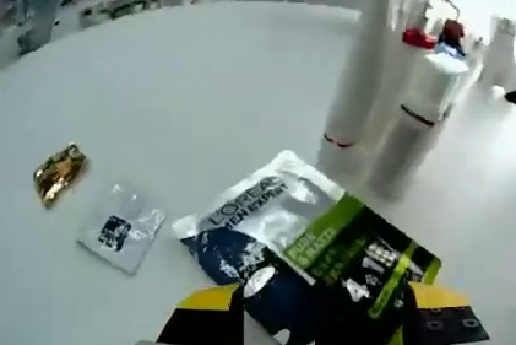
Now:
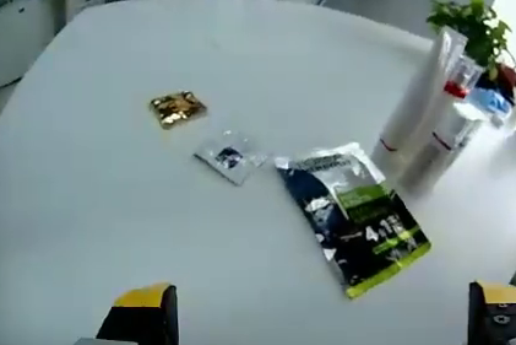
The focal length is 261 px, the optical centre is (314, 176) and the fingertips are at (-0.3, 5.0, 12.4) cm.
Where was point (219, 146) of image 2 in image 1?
[102, 218]
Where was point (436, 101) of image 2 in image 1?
[395, 60]
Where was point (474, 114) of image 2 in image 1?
[458, 66]
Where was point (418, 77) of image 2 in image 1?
[365, 34]
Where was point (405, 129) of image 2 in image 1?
[358, 110]
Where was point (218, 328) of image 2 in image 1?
out of view
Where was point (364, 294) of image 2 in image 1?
out of view
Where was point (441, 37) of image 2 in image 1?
out of view
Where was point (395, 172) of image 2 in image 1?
[358, 174]
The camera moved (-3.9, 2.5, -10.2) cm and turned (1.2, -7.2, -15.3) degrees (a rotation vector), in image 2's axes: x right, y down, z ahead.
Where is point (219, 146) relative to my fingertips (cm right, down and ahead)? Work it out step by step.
In image 1: (102, 218)
Lens distortion: too large to triangulate
Depth by eye ≈ 26.5 cm
Right of the camera ≈ -10.2 cm
Down from the camera ≈ -3.2 cm
From the fingertips = (right, down, depth) - fingertips = (-10.2, -3.2, 26.5) - (-0.3, 5.0, 12.4) = (-9.9, -8.2, 14.1) cm
Between the fingers? no
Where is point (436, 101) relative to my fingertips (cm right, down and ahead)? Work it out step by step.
In image 1: (395, 60)
Lens distortion: too large to triangulate
Depth by eye ≈ 26.1 cm
Right of the camera ≈ 13.7 cm
Down from the camera ≈ -8.4 cm
From the fingertips = (right, down, depth) - fingertips = (13.7, -8.4, 26.1) - (-0.3, 5.0, 12.4) = (14.0, -13.4, 13.7) cm
Between the fingers? no
